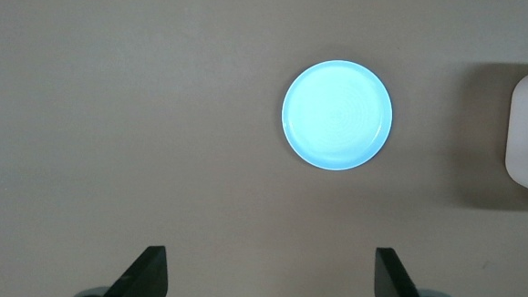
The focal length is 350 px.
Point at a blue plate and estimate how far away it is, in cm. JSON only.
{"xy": [337, 114], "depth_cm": 61.3}
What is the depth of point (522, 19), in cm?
59.9
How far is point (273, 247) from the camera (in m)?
0.64
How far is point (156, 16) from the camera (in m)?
0.61
